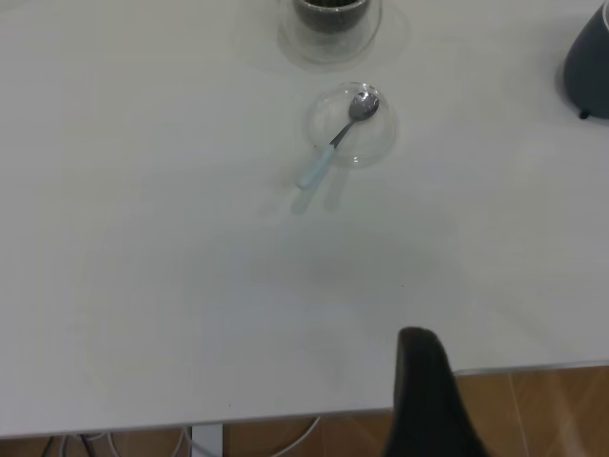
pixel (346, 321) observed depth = 47.9 centimetres
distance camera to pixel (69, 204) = 52.9 centimetres
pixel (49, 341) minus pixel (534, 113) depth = -8.7 centimetres
